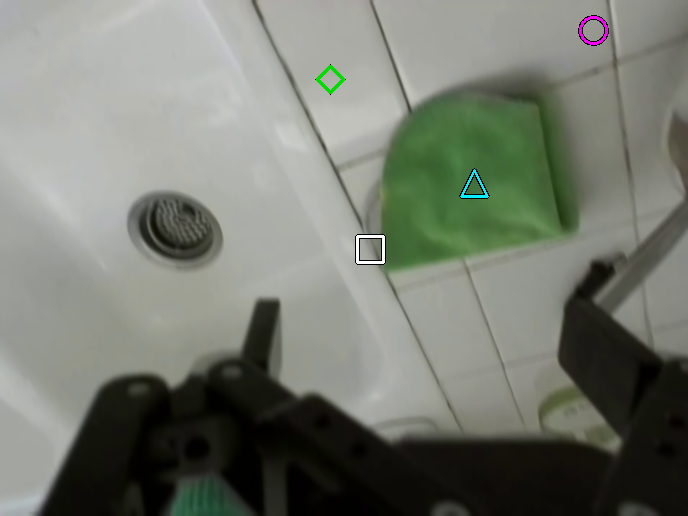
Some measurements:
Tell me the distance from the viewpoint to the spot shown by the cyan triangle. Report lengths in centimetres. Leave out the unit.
31.7
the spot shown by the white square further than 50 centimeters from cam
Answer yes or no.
no
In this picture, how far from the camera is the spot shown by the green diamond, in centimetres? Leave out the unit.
30.2
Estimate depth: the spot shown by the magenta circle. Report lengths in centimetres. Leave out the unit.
28.5
